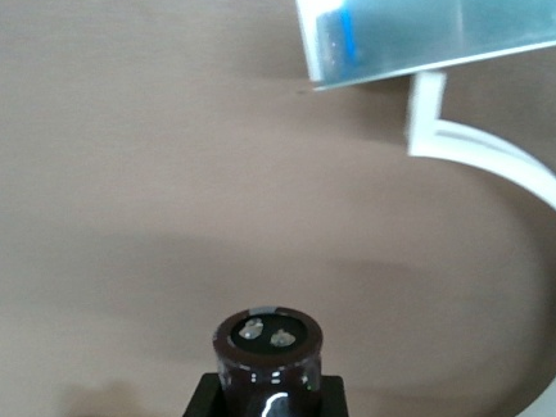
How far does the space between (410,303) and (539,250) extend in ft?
0.177

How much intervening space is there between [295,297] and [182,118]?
85 millimetres

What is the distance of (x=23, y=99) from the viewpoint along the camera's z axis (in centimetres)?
19.8

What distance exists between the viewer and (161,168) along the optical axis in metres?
0.198

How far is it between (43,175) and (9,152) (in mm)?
16

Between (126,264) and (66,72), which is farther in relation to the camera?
(126,264)

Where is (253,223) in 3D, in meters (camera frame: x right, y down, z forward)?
(-0.010, 0.006, 0.200)

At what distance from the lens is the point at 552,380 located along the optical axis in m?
0.202

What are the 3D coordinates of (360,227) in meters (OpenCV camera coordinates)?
(0.032, 0.008, 0.193)

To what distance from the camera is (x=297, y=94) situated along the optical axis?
0.592 feet

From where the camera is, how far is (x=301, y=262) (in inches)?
7.96

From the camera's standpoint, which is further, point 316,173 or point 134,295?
point 134,295

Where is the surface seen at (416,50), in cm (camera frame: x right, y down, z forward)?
(3.7, -4.2, 13.2)

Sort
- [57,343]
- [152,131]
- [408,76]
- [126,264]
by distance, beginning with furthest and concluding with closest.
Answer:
[57,343], [126,264], [152,131], [408,76]

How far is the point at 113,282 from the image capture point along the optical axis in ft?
0.721

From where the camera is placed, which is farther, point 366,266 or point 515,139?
point 366,266

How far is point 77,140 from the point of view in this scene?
0.655 feet

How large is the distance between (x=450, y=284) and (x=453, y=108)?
0.070 meters

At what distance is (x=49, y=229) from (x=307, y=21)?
0.476ft

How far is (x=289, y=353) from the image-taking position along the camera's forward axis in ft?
0.421

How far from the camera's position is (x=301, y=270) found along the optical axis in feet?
0.668

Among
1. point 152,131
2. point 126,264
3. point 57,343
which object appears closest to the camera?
point 152,131

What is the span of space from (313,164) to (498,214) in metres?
0.072
